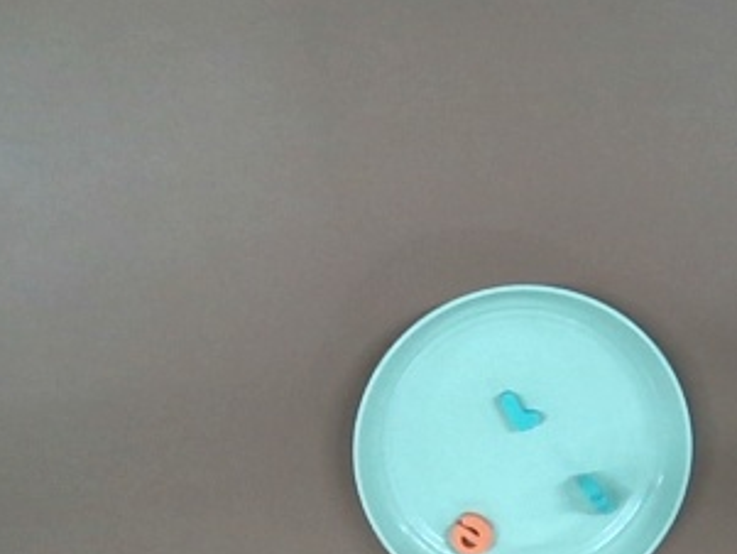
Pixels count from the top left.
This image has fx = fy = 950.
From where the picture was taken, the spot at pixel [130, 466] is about 23.2 in away.
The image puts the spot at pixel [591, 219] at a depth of 21.6 in.
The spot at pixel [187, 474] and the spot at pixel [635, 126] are 13.3 in apart.
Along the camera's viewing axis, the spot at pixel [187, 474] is 23.1 in out.
